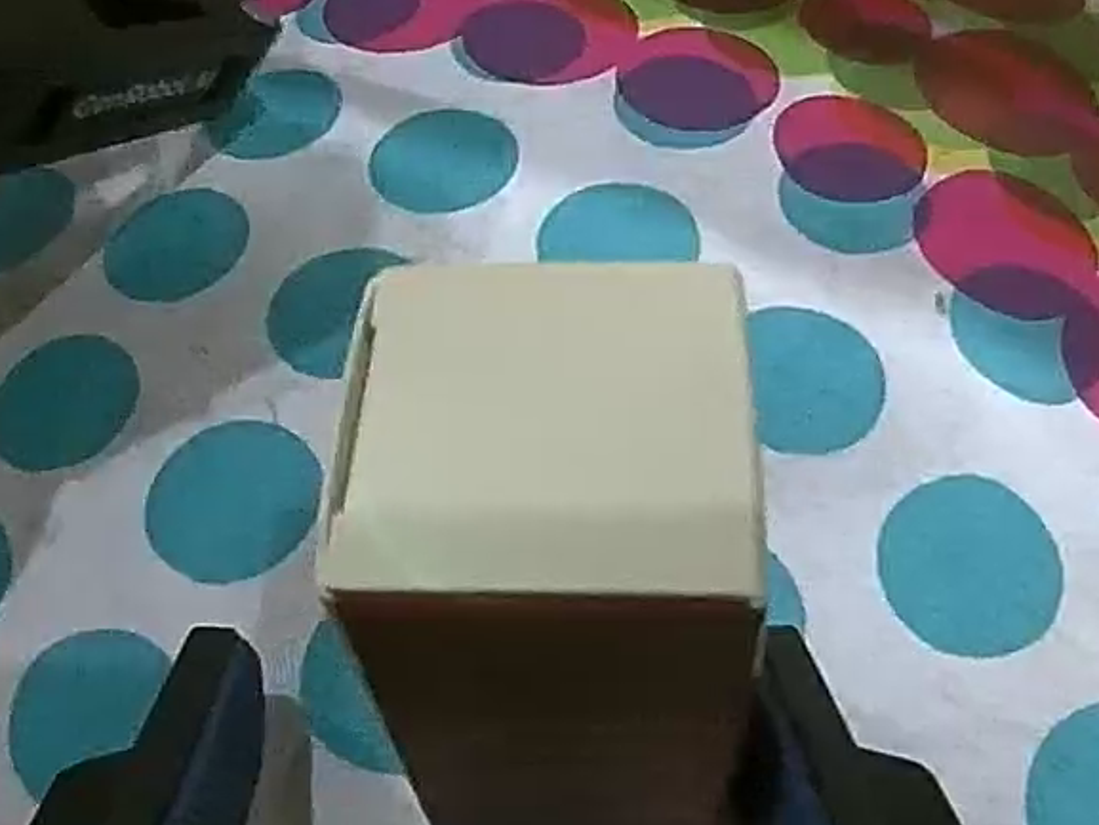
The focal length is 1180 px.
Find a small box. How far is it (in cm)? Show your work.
Location: (541, 515)
Edges: (322, 572), (764, 572)
Span in the image = 764 - 322 = 442 px
Real span ≈ 2.7 cm
Distance from the camera = focal length * real span / span in the image = 1180 * 2.7 / 442 = 7.2 cm
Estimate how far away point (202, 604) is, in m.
0.142
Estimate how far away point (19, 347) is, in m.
0.174
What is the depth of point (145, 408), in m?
0.163
